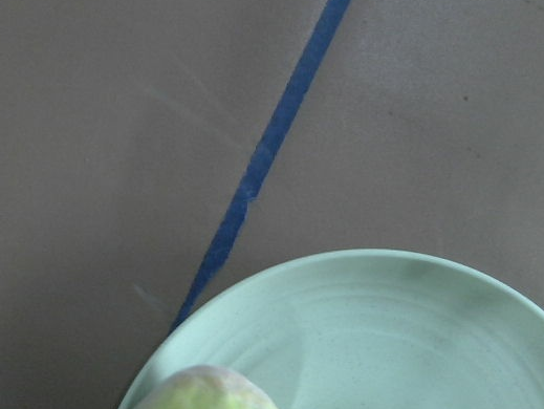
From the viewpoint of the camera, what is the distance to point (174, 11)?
233mm

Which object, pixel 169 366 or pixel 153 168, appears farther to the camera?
pixel 153 168

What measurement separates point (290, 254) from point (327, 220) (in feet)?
0.078

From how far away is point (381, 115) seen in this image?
0.778 ft

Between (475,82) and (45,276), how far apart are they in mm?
227

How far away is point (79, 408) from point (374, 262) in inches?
6.01

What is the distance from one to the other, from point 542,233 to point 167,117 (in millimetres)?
190

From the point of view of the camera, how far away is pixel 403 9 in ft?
0.786

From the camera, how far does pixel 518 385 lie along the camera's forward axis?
22.1 centimetres

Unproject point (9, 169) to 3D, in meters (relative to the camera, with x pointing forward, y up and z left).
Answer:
(0.227, 0.017, 0.125)

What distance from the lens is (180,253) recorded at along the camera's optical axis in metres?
0.230

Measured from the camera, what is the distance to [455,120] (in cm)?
23.9

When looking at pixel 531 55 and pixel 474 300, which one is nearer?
pixel 474 300

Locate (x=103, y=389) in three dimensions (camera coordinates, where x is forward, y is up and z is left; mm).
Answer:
(226, -87, 79)

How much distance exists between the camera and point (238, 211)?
23.2cm

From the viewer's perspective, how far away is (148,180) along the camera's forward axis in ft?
0.755

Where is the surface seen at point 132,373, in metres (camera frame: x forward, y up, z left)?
(0.226, -0.080, 0.066)

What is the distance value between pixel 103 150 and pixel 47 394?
0.118 metres

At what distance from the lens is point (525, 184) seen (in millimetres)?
240

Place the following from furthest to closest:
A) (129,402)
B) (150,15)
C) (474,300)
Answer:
1. (150,15)
2. (474,300)
3. (129,402)

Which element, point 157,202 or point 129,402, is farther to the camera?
point 157,202

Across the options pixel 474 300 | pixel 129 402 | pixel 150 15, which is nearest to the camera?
pixel 129 402
